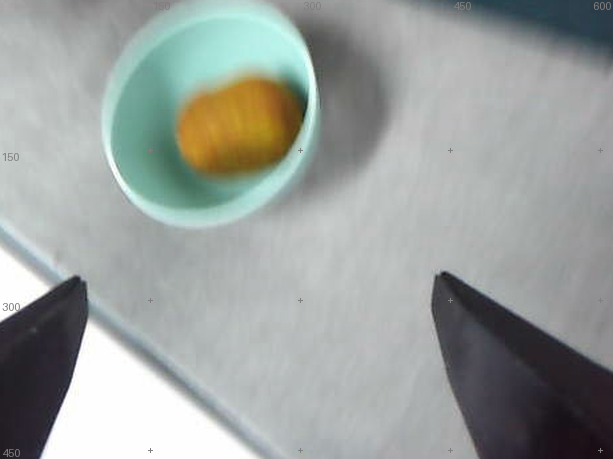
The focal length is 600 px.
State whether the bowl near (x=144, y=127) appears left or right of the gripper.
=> left
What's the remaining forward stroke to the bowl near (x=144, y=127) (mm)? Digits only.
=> 213
